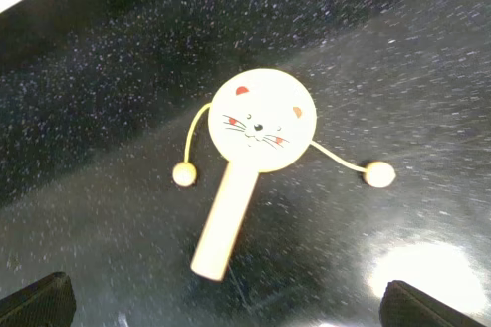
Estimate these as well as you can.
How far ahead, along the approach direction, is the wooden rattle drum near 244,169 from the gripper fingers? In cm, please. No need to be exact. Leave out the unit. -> 6
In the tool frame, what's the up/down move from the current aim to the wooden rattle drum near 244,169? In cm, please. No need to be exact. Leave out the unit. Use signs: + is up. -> 1
